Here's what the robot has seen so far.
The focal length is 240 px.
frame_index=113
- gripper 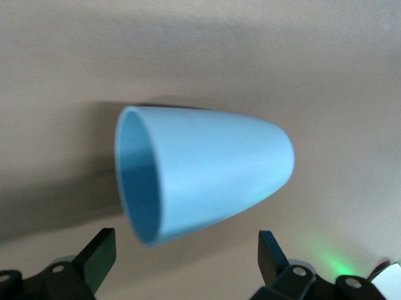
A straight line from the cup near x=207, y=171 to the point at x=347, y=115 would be 21.3 cm long.
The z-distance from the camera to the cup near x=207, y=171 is 11.0 cm.
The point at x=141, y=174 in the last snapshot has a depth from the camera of 15.5 cm.
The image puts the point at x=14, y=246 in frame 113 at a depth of 15.8 cm.
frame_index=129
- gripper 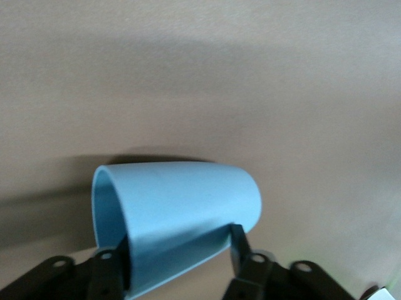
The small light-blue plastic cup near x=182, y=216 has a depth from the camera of 12.4 cm.
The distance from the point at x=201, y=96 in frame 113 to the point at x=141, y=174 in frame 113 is 6.7 cm.
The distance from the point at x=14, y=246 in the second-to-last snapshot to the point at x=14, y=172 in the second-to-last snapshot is 5.6 cm.
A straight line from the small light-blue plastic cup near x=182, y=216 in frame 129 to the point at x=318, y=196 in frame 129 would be 23.5 cm long.
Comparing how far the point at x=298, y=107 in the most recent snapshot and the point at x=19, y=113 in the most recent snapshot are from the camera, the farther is the point at x=298, y=107 in the most recent snapshot.
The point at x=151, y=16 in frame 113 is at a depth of 13.4 cm.
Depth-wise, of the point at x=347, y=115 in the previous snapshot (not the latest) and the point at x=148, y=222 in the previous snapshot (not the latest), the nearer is the point at x=148, y=222 in the previous snapshot (not the latest).
